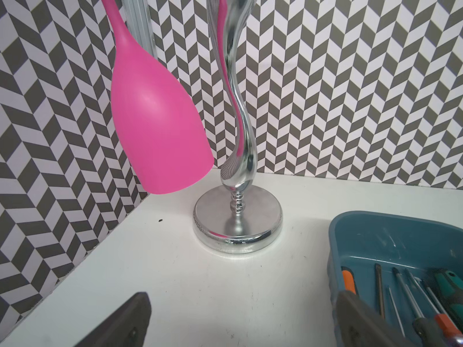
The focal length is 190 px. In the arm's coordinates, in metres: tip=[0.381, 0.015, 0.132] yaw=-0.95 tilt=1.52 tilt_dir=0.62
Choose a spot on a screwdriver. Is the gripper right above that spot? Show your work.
Screwdriver: pixel (426, 328)
Spot straight below the gripper: below the picture
Gap right in the picture ≈ 0.183 m
Gap up in the picture ≈ 0.036 m
Picture right, in the arm's axes = (cos(yaw), sin(yaw)) = (cos(-0.95), sin(-0.95)) = (0.582, -0.813)
Picture up, in the arm's axes = (-sin(yaw), cos(yaw)) = (0.813, 0.582)
Move = gap right * picture right + gap up * picture up = 0.183 * (0.582, -0.813) + 0.036 * (0.813, 0.582) = (0.136, -0.128) m
New position = tip + move = (0.381, 0.015) + (0.136, -0.128) = (0.517, -0.113) m
Length of the move = sqrt(0.136^2 + (-0.128)^2) = 0.187 m
Lined up (within 0.02 m)? 0.187 >= 0.02, so no
